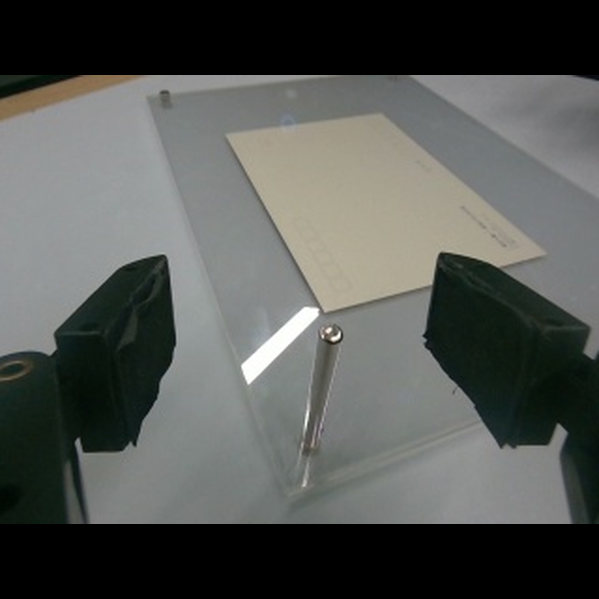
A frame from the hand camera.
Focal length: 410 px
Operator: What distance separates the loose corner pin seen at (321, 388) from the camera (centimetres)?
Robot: around 11 centimetres
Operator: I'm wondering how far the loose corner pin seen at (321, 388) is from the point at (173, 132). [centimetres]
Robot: around 26 centimetres
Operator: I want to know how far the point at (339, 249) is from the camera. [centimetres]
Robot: around 22 centimetres
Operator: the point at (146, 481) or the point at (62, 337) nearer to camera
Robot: the point at (62, 337)
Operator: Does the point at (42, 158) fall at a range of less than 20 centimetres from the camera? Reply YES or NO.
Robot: NO
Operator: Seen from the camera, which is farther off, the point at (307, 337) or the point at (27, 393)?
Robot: the point at (307, 337)
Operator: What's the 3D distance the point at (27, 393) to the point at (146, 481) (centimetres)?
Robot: around 8 centimetres
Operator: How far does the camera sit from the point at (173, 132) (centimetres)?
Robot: around 30 centimetres
